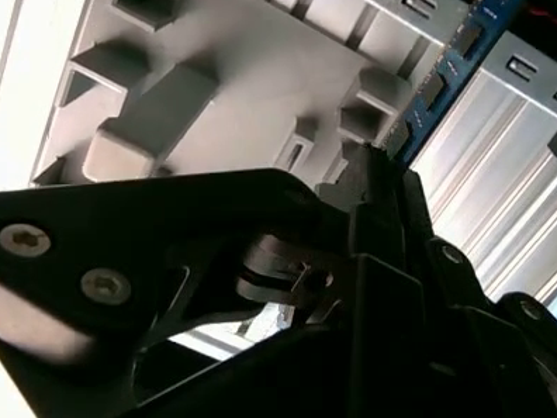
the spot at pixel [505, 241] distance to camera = 41.7 cm.
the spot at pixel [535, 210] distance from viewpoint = 40.2 cm.
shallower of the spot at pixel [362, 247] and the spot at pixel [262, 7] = The spot at pixel [362, 247].
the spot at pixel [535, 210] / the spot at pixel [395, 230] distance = 32.7 cm.
